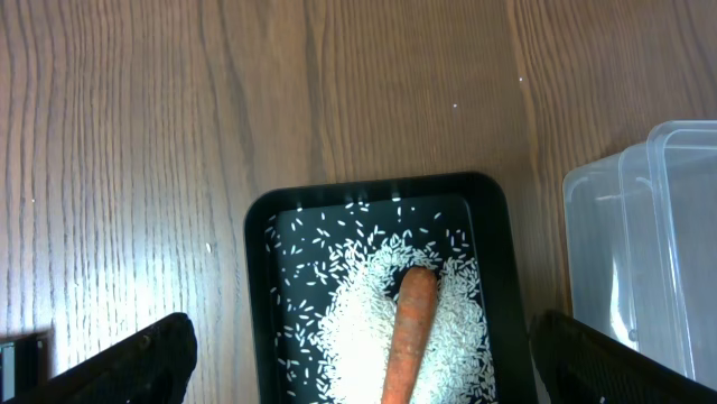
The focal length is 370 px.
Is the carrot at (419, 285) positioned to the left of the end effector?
Nope.
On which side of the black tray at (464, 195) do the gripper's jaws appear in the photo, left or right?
left
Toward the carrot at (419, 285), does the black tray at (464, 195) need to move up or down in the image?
down
